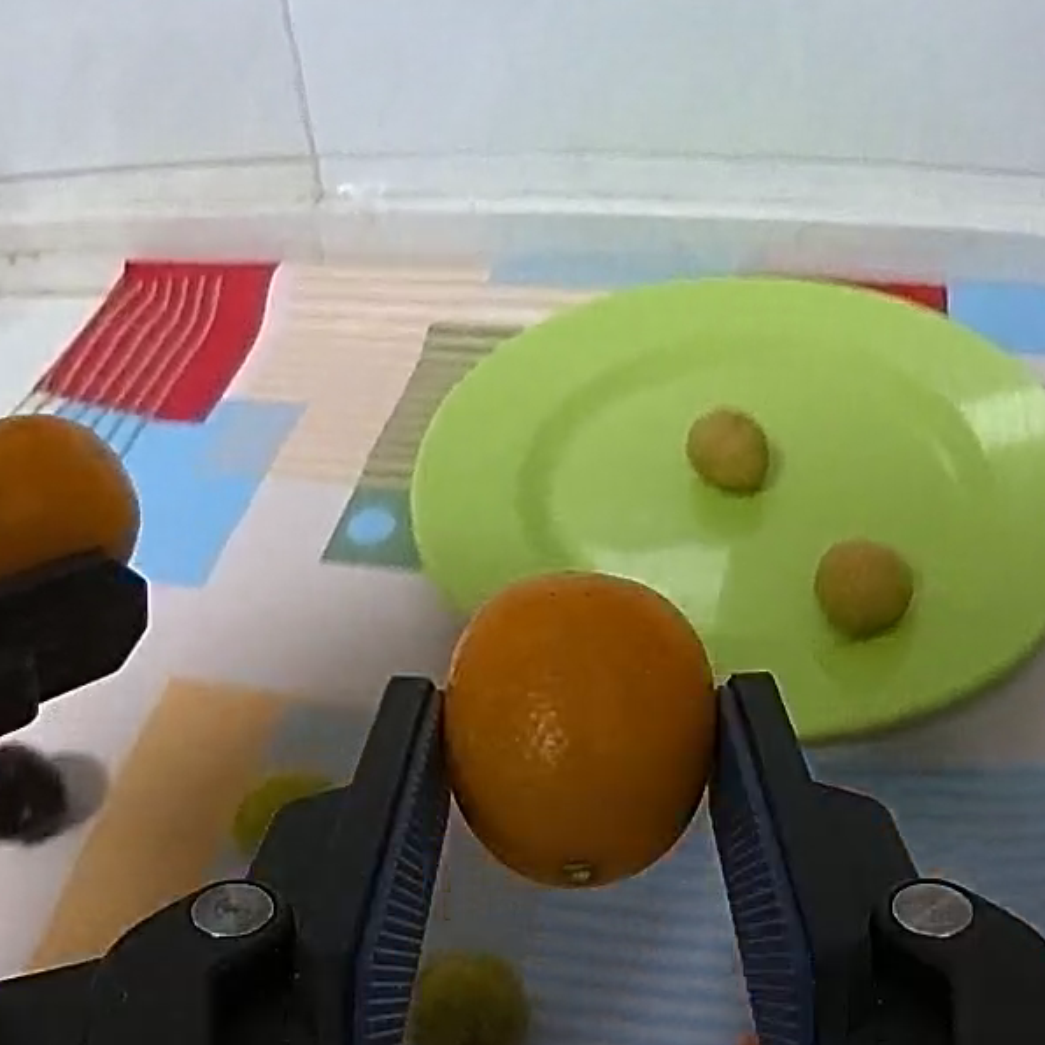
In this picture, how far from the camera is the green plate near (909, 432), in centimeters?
36.3
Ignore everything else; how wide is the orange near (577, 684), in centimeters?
2.9
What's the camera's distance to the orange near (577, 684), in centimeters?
10.8
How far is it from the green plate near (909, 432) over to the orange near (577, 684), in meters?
0.280
